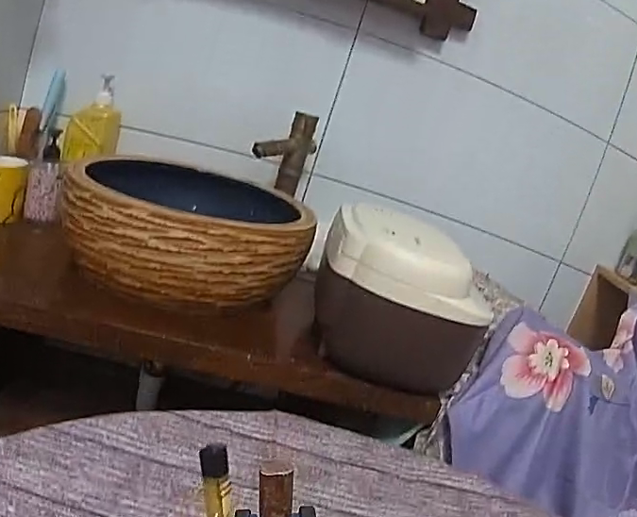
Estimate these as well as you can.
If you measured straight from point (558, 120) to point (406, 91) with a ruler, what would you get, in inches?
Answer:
About 13.3 inches apart.
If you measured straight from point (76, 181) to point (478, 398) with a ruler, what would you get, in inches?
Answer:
About 24.5 inches apart.
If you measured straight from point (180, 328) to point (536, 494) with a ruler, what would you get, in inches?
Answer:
About 21.6 inches apart.
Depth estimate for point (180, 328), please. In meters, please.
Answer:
It's 0.718 meters away.
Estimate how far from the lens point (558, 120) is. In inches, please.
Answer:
I'd say 44.9 inches.
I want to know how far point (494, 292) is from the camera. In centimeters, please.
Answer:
About 100.8 centimeters.
